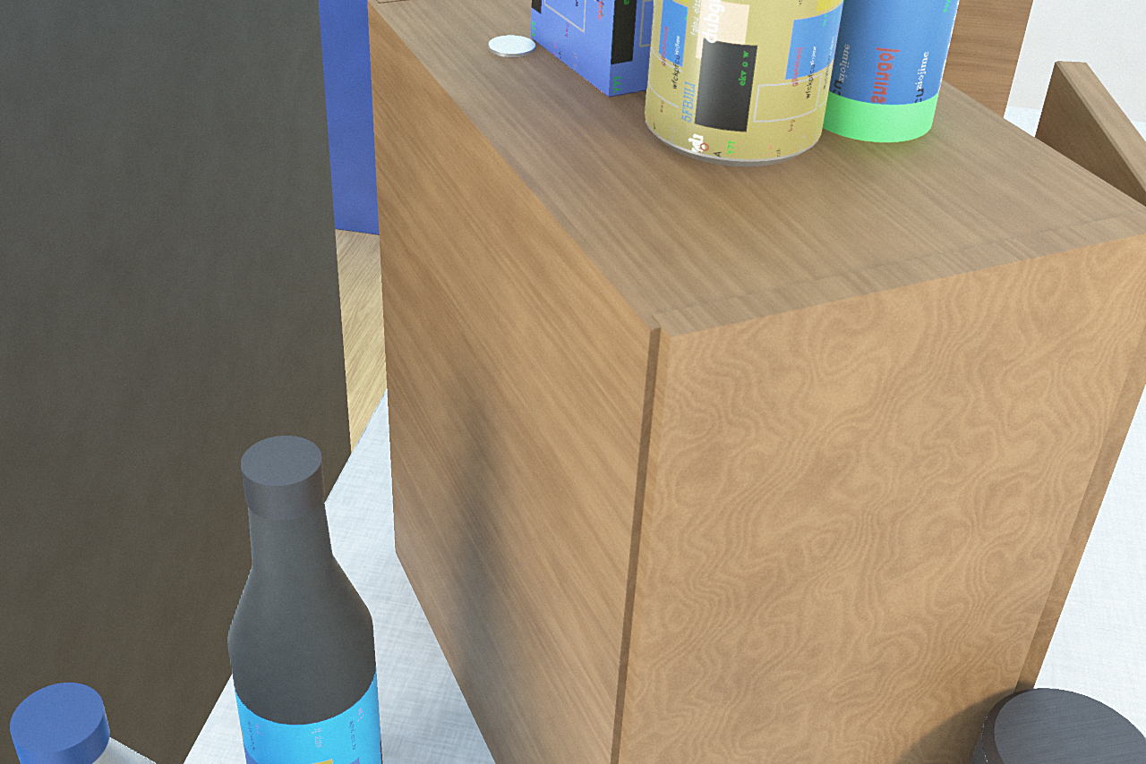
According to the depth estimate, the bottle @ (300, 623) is 0.519 meters from the camera.
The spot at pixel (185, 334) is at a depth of 1.256 meters.
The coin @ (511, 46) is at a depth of 0.547 meters.
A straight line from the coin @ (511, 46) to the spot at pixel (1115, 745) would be 0.389 meters long.
